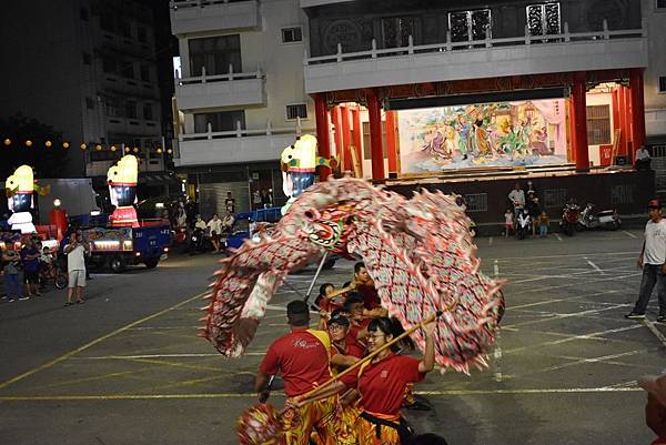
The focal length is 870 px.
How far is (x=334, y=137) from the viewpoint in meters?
37.9

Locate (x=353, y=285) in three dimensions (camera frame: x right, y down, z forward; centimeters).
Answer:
(25, 76, 1041)

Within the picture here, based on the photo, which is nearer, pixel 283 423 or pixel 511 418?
pixel 283 423

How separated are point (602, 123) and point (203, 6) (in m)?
18.1

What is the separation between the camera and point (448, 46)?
33188mm

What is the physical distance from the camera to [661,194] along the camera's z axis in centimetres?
3309

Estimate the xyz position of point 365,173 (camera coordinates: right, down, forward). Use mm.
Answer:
(1482, -2211, 39219)

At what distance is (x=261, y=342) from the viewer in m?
14.0

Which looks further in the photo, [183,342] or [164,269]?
[164,269]

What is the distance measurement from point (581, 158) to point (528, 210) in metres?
4.58

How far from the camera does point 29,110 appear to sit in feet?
172

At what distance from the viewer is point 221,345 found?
358 inches

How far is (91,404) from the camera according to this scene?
419 inches

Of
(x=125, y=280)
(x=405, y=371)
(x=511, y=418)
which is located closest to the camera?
(x=405, y=371)

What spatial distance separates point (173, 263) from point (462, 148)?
43.6 feet

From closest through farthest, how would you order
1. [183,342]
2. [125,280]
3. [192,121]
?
[183,342] < [125,280] < [192,121]

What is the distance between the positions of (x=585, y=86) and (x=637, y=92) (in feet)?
6.41

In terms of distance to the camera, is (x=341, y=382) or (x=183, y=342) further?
(x=183, y=342)

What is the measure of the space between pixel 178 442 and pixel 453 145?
28217mm

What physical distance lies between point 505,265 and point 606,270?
2.93 meters

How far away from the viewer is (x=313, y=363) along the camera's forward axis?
6949mm

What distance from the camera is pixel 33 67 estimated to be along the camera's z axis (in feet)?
173

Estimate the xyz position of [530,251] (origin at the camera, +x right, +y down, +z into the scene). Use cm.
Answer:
(565, 83, 2486)
